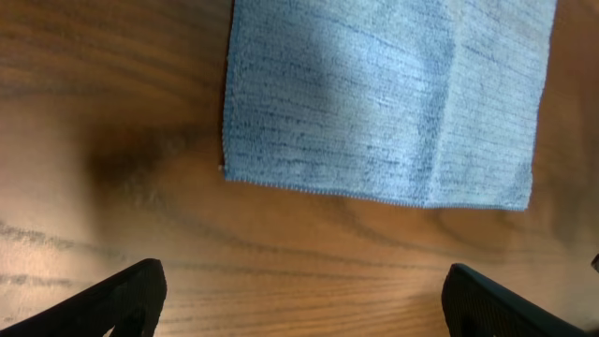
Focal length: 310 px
Which is nearer to us in this shot, the spot at x=197, y=95 or the spot at x=484, y=14? spot at x=197, y=95
Which is nearer to us in this shot, the spot at x=208, y=99 or the spot at x=308, y=147? spot at x=208, y=99
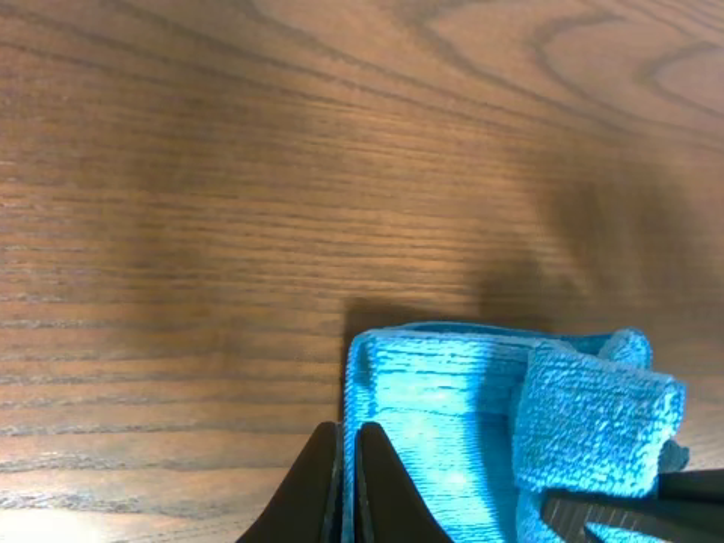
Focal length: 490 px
Which is nearer to us in this shot, the spot at x=6, y=376 or the spot at x=397, y=56? spot at x=6, y=376
Which is nearer to us in this shot, the spot at x=391, y=169 or the spot at x=193, y=153? spot at x=193, y=153
